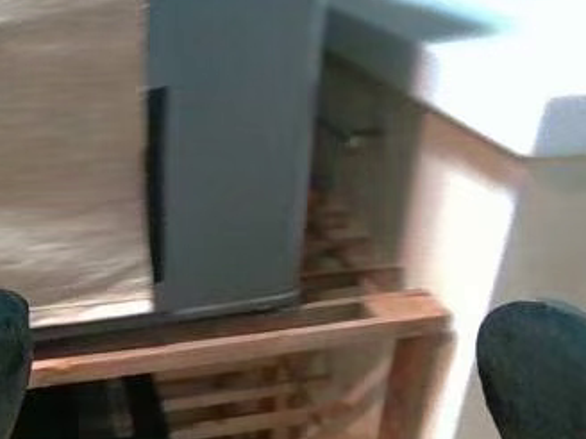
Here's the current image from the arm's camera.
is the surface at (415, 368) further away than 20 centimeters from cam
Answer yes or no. yes
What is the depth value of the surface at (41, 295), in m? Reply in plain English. The camera sees the surface at (41, 295) at a depth of 0.373 meters.
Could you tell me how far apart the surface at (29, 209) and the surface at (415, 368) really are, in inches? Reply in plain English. A string stretched from the surface at (29, 209) to the surface at (415, 368) would measure 11.3 inches.
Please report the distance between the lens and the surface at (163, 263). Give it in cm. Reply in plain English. The camera is separated from the surface at (163, 263) by 39.9 centimeters.
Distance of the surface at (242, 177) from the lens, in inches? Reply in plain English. The depth of the surface at (242, 177) is 15.7 inches.
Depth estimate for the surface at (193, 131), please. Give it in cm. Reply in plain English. In camera coordinates, the surface at (193, 131) has a depth of 37.2 centimeters.
